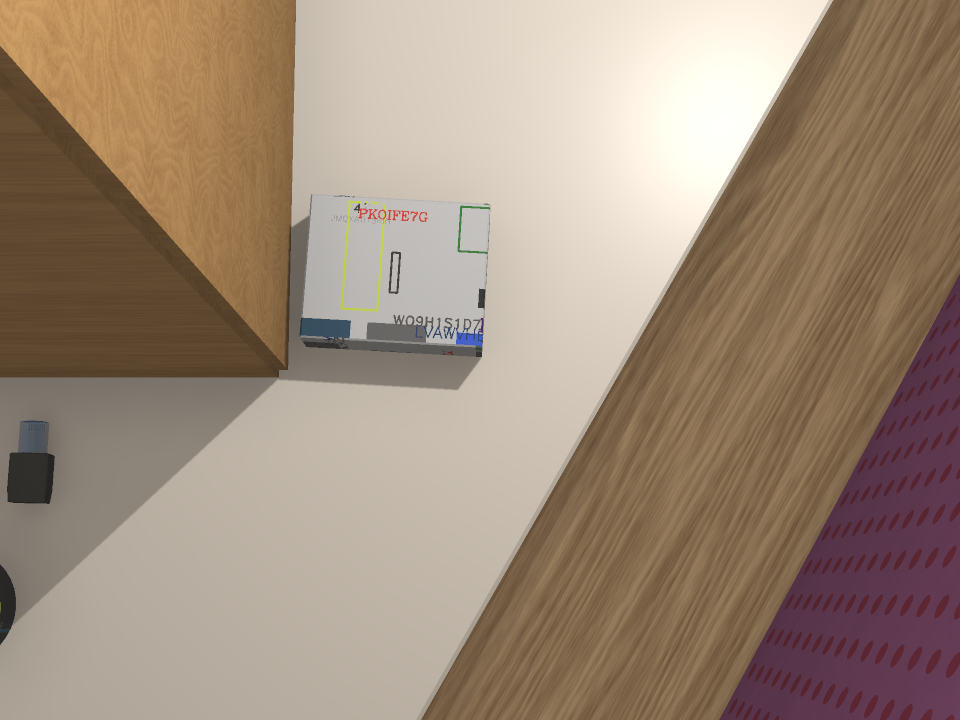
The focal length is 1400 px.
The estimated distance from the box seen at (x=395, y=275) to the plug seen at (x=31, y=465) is 0.189 m.
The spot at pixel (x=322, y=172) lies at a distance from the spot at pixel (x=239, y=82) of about 0.148 m.
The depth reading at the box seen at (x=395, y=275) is 0.642 m.
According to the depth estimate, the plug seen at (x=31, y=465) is 0.644 m from the camera.
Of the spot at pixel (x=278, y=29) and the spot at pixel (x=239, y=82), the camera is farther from the spot at pixel (x=278, y=29).
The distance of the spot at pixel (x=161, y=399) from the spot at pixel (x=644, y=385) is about 0.820 m.
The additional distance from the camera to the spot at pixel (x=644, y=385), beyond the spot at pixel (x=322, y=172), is 0.738 m.
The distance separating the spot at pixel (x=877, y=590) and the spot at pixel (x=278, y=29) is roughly 0.674 m.
